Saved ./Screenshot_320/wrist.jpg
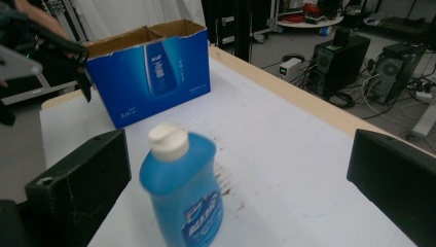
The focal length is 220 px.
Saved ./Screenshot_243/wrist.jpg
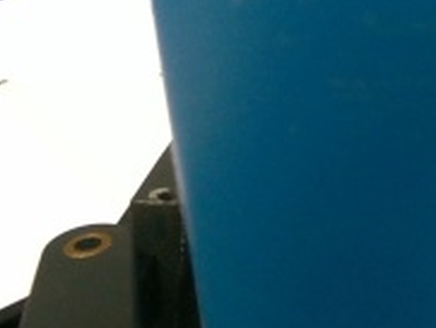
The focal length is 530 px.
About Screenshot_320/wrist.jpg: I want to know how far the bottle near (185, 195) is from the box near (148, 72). 0.326 metres.
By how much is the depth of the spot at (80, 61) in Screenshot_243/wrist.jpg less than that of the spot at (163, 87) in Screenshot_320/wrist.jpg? 0.215 metres.
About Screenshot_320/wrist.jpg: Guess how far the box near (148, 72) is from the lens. 0.460 metres.
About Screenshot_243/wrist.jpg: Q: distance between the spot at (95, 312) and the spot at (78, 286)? 0.007 metres.
